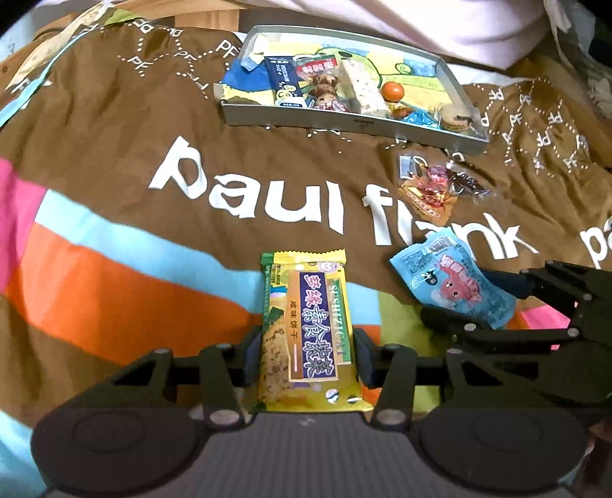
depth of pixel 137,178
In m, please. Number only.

0.18

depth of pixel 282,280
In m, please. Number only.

0.17

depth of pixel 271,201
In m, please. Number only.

0.23

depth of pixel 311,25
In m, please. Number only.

0.38

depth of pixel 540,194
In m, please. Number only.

0.29

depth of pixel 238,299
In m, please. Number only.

0.17

